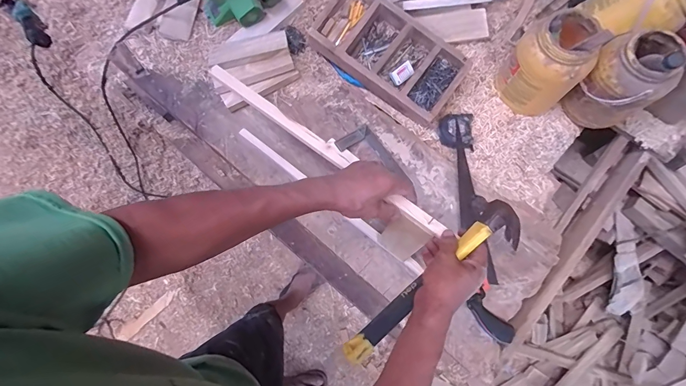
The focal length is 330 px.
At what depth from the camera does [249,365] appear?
717 millimetres

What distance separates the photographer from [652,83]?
669mm

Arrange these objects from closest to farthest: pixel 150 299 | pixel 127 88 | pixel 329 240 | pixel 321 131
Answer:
pixel 329 240
pixel 321 131
pixel 127 88
pixel 150 299

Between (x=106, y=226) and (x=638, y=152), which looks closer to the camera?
(x=106, y=226)

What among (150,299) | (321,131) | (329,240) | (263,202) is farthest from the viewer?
(150,299)

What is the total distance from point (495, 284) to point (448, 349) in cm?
17.1

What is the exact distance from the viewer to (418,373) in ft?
1.222

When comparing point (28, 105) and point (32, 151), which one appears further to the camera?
point (32, 151)

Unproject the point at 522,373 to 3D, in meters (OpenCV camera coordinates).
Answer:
(0.639, 0.643, 1.187)

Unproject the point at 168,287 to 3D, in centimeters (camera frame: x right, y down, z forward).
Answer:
(-71.7, 38.7, 137.3)

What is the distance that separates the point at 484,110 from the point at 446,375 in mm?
976

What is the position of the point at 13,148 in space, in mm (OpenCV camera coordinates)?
(-1109, -149, 1123)

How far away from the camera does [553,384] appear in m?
1.151

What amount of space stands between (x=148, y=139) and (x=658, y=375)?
2020mm

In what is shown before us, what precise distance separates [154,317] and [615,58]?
66.27 inches

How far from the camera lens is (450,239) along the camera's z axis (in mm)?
504

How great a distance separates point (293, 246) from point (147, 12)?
31.04 inches

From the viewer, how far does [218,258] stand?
1.442 m

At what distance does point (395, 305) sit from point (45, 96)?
1.191 m

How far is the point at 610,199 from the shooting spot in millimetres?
836

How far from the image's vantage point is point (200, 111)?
2.805 ft

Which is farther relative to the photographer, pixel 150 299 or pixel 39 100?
pixel 150 299

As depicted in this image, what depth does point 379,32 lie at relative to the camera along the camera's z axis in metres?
0.872
